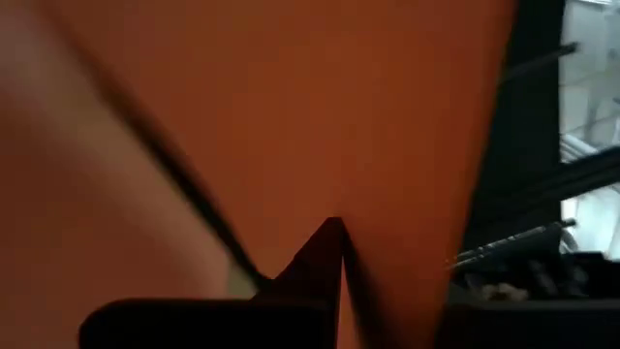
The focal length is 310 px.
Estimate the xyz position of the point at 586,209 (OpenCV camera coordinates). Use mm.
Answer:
(2840, 332, 3213)

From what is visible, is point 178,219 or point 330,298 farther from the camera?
point 178,219

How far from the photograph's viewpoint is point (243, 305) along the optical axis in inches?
1.32

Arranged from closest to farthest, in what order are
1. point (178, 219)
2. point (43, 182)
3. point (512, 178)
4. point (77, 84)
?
point (43, 182), point (77, 84), point (178, 219), point (512, 178)

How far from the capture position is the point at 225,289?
1.042 feet

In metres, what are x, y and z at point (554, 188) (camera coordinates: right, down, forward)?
(1.136, 0.050, 1.457)

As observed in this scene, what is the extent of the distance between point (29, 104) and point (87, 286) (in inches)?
4.39

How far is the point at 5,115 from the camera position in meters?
0.17

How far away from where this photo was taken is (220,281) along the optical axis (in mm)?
313

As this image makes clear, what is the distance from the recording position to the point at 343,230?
9.3cm

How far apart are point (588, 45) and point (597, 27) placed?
0.12m

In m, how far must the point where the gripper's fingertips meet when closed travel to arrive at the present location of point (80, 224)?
0.17

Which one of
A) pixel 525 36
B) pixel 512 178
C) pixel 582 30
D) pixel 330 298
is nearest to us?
pixel 330 298

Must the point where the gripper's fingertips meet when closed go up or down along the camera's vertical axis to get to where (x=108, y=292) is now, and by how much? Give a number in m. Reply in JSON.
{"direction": "down", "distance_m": 0.053}

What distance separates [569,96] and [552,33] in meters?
2.06

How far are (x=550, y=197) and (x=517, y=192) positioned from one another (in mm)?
188

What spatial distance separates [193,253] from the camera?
0.29m

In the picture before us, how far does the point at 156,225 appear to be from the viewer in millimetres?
252

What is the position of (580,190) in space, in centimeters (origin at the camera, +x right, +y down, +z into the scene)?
(128.4, 6.1, 148.4)

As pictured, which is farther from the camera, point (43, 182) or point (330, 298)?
point (43, 182)

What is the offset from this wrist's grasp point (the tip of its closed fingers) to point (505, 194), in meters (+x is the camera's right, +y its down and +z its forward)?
(0.882, 0.058, 1.332)

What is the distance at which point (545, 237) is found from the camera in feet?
5.19

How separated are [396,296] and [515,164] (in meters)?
1.58

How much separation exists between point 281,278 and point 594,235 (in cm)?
420.2

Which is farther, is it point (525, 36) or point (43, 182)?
point (525, 36)

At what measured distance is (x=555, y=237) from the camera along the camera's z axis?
5.193 ft

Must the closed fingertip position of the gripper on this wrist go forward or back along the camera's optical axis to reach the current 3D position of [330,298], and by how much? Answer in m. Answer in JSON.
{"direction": "back", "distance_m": 0.053}
